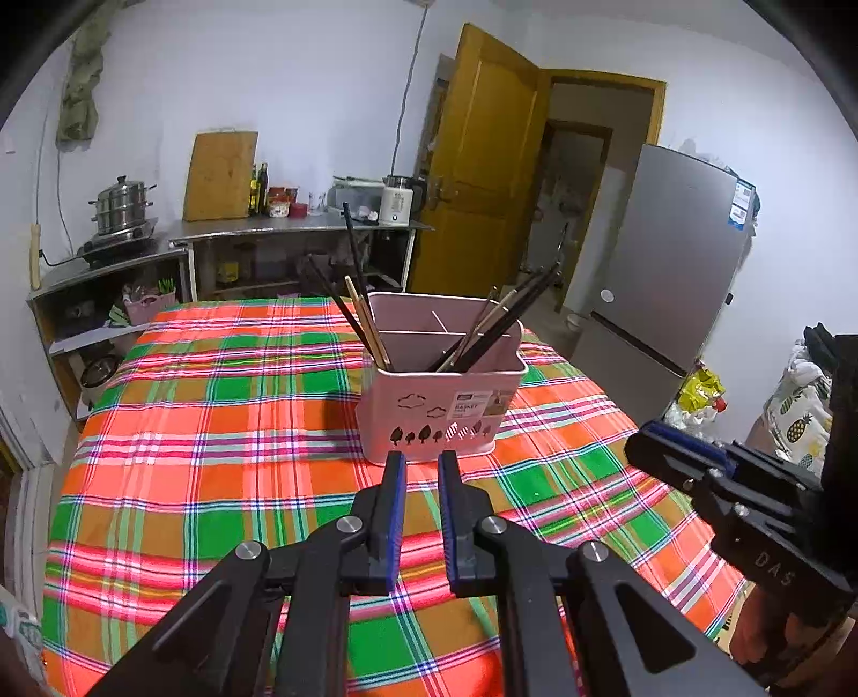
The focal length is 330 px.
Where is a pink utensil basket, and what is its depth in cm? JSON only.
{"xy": [415, 412], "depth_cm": 29.3}
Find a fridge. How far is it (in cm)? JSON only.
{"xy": [657, 301], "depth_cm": 98.4}
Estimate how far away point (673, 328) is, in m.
0.95
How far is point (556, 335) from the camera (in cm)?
257.4
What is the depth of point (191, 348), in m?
0.39
